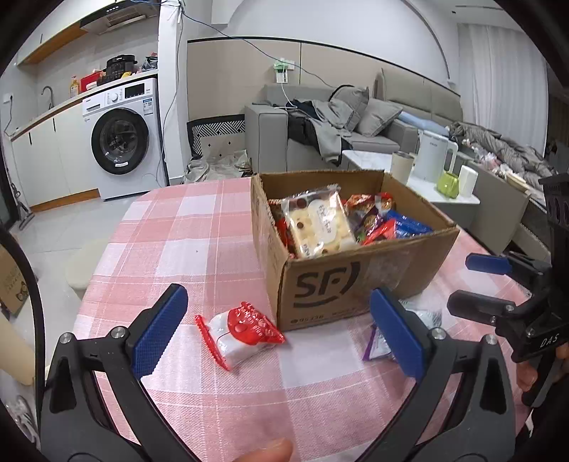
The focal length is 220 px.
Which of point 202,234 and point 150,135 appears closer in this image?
point 202,234

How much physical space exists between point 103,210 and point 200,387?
7.228 feet

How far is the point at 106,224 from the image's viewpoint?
145.7 cm

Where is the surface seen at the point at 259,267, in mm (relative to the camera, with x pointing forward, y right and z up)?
(357, -30, -70)

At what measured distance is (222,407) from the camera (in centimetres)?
16.7

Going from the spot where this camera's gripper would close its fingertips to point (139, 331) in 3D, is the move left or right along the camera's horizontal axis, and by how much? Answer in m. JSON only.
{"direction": "left", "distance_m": 0.053}

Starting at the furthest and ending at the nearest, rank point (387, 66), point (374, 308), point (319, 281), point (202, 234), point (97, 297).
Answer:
point (387, 66) > point (202, 234) > point (97, 297) > point (319, 281) > point (374, 308)

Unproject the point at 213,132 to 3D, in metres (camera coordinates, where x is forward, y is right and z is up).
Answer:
(2.306, -0.743, 1.063)

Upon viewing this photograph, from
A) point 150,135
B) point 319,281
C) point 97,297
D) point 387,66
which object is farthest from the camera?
point 387,66

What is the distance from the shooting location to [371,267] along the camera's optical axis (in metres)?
0.21

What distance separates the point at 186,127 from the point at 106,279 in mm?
2194

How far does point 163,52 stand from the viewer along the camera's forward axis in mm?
1228

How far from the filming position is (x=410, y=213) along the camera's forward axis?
32.1 cm

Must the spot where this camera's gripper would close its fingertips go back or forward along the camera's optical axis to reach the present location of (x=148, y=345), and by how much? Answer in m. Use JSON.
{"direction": "back", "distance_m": 0.065}

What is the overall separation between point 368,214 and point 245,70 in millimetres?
2353

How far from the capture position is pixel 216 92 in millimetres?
2015

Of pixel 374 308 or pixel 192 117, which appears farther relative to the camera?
pixel 192 117

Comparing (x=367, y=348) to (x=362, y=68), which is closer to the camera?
(x=367, y=348)

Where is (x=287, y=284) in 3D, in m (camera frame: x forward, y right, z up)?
(0.201, 0.009, -0.057)

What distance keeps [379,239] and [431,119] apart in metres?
3.43

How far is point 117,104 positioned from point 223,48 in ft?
4.09

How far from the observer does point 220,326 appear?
245 mm

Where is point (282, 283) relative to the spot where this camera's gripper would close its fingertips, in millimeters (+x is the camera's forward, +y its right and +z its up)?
(73, 5, -21)

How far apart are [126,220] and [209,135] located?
2.16 meters

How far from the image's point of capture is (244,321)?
244mm

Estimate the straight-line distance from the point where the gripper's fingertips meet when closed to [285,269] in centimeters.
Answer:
6.1

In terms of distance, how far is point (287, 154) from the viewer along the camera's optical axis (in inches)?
68.93
